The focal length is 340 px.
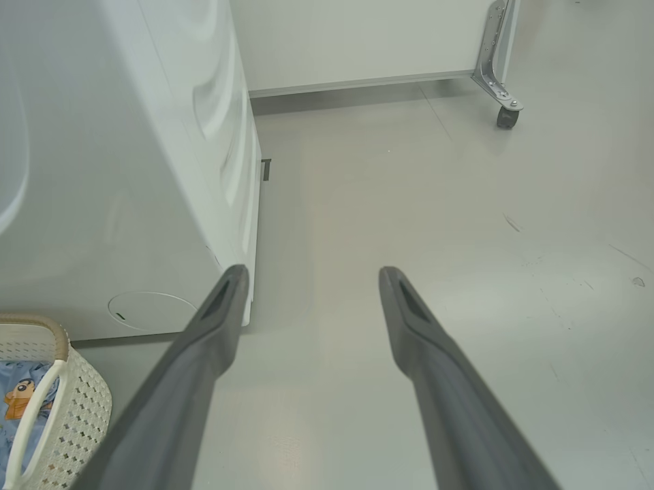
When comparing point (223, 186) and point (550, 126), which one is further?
point (550, 126)

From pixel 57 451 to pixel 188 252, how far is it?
0.729 ft

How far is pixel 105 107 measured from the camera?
0.204 meters

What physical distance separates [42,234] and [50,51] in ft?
0.561

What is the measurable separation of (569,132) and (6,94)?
0.947 m

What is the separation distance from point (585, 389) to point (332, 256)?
360mm

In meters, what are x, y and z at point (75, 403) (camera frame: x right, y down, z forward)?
(-0.255, 0.162, 0.317)

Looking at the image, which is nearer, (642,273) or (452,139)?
(642,273)

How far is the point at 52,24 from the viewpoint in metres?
0.166

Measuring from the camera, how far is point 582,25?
126.7cm

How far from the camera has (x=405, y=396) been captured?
40.8 cm

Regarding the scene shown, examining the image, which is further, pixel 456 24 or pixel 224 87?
pixel 456 24

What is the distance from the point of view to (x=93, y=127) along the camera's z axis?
21.2 cm

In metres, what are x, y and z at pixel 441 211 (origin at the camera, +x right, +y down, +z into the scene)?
(0.200, -0.060, 0.616)

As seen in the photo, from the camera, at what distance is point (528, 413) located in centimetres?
39.3

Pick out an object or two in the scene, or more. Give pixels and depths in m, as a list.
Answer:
- big white front-loading washing machine [90,171]: 0.235 m
- small dark caster [504,116]: 0.777 m

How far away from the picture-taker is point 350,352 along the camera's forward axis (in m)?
0.445

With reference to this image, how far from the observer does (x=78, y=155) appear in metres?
0.225
